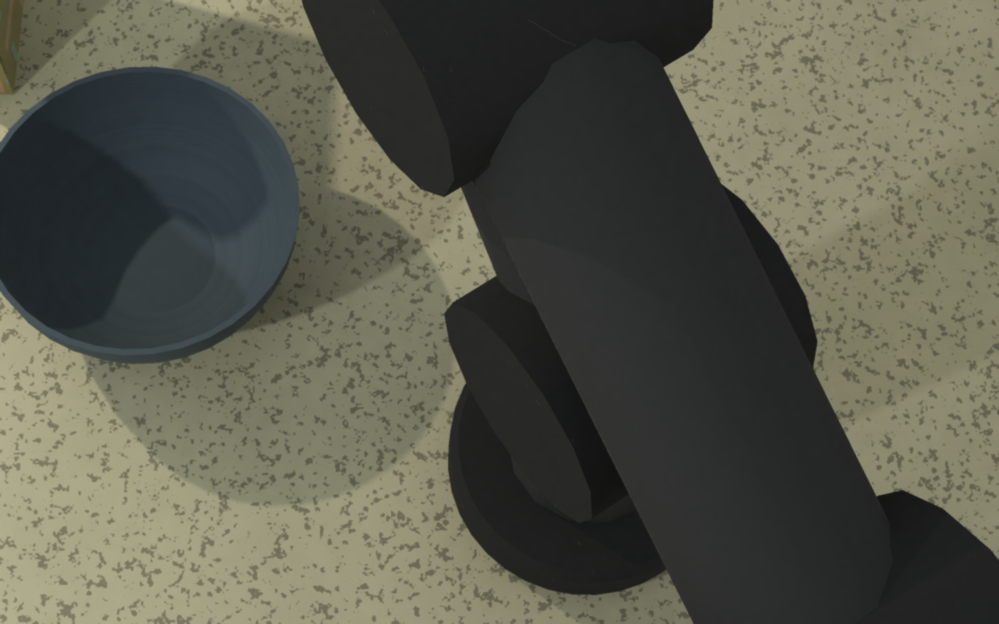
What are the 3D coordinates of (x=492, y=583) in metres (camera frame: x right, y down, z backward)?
(-0.003, 0.135, -0.839)

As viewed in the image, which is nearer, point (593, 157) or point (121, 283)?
point (593, 157)

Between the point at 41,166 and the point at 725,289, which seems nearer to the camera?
the point at 725,289

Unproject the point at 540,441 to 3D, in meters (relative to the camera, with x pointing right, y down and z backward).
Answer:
(0.016, 0.052, -0.677)

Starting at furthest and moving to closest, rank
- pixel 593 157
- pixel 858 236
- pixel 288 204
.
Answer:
pixel 858 236 > pixel 288 204 > pixel 593 157

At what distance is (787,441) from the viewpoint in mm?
583

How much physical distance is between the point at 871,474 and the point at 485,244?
1.011 feet

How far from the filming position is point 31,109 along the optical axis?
844 mm

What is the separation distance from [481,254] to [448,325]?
20.2 cm

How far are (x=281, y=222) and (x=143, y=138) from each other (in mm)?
93

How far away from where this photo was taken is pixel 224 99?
2.825 feet

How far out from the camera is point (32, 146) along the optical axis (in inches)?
33.75

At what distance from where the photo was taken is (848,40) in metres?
0.97

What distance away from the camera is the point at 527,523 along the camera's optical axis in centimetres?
81.6

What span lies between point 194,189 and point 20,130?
0.324 feet

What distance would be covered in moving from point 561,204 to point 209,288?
34.9cm

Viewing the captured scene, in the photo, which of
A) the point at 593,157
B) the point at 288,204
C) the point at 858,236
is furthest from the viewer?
the point at 858,236

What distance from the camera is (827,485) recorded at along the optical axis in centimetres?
58.7

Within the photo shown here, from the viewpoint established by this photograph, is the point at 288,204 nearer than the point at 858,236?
Yes

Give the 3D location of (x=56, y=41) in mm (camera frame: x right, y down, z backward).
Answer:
(-245, -150, -936)

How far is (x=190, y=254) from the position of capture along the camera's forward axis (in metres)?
0.89

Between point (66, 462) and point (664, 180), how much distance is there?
40.1 centimetres

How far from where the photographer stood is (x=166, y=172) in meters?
0.90
